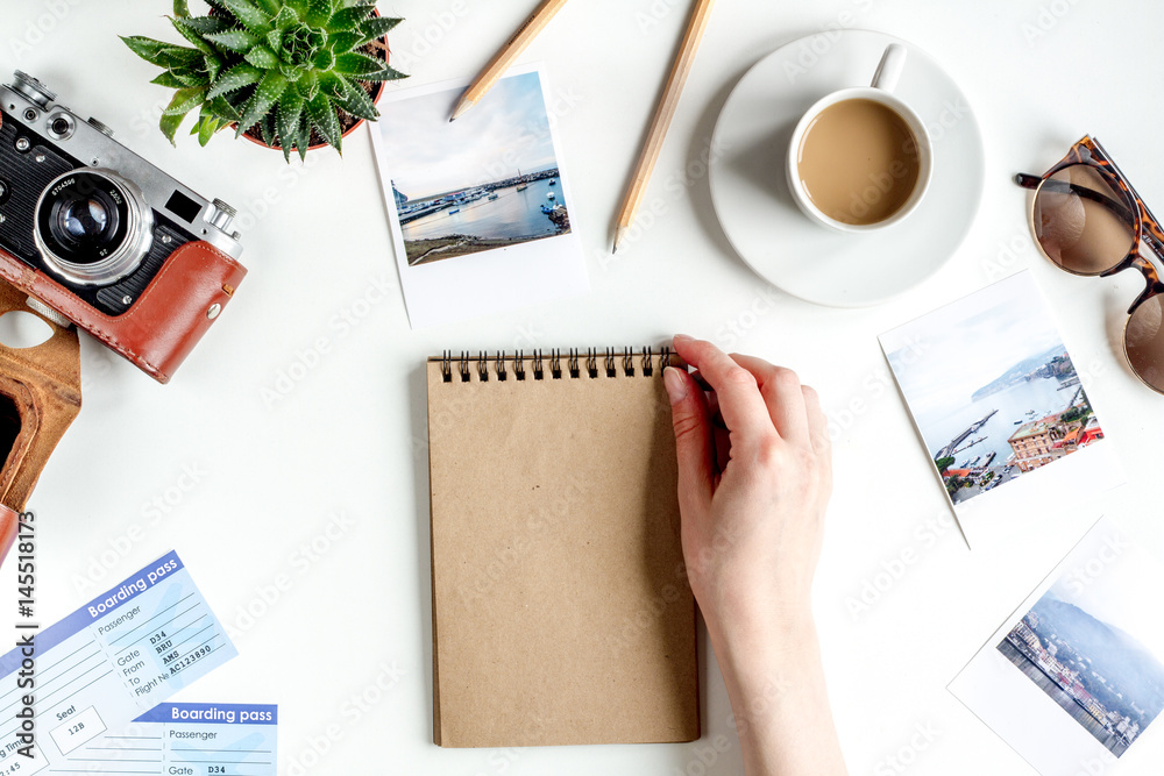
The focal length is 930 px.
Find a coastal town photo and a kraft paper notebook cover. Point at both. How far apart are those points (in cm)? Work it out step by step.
Coastal town photo: at (991, 389), depth ≈ 49.1 cm
Kraft paper notebook cover: at (556, 553), depth ≈ 47.9 cm
Offset across the image ≈ 24.5 cm
Depth offset = 49.1 - 47.9 = 1.2 cm
Total distance = √(offset across the image² + depth offset²) = √(24.5² + 1.2²) = 24.5 cm
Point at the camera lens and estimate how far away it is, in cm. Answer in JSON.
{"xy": [92, 227], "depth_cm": 42.2}
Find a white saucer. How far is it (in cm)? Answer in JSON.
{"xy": [780, 216], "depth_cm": 46.9}
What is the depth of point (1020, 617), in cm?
49.5
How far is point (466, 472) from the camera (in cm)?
48.0
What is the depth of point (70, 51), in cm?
47.2
